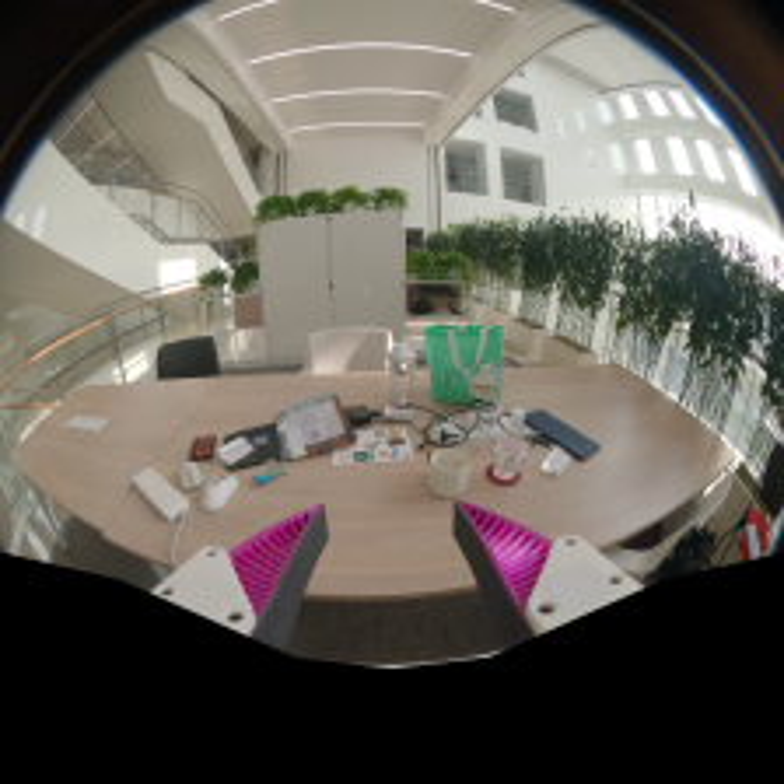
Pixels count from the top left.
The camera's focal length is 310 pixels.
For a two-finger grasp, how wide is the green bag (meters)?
about 0.240 metres
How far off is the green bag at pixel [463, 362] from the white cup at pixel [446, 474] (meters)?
about 0.454 metres
